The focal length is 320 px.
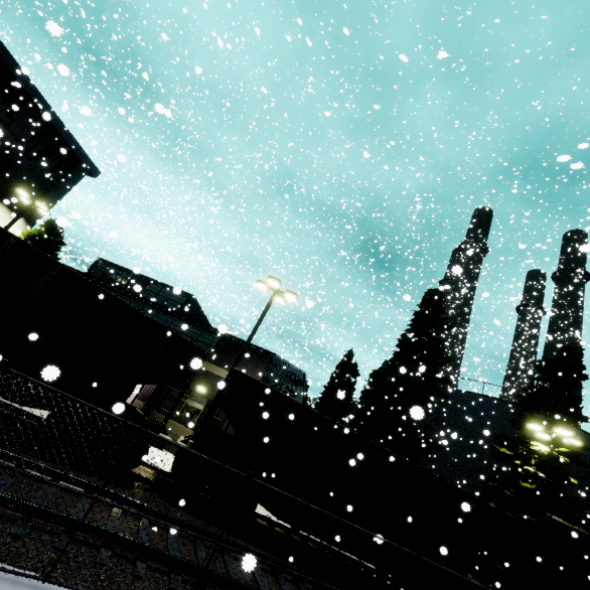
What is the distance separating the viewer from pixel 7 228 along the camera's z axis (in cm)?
2243

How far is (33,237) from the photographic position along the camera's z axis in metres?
22.3

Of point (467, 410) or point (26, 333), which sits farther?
point (467, 410)

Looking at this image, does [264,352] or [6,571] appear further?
[264,352]

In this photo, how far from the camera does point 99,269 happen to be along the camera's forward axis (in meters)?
29.9

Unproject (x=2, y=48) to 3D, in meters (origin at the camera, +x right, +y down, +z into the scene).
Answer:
(-17.61, -14.73, 20.28)

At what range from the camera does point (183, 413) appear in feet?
64.3

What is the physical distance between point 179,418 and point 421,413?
19.0 m

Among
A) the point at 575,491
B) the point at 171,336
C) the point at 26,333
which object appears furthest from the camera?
the point at 575,491

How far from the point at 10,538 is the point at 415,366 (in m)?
24.4

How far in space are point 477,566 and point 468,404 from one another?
38.8ft

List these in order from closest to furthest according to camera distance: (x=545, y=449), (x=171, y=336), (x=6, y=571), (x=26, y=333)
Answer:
(x=6, y=571)
(x=26, y=333)
(x=171, y=336)
(x=545, y=449)

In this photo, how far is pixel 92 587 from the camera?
14.9ft

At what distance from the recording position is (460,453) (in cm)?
2406

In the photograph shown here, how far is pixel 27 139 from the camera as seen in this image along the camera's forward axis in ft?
77.6

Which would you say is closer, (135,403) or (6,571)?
(6,571)

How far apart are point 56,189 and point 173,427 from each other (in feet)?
68.6

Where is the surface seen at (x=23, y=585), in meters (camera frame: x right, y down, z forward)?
(-3.44, 3.70, 4.02)

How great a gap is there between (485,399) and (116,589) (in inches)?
1095

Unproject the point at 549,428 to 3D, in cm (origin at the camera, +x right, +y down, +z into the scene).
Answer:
(1426, 755, 1756)

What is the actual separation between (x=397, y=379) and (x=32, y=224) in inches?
1192

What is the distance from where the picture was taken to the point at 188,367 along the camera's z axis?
34.9 feet

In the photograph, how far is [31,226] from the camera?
25112mm
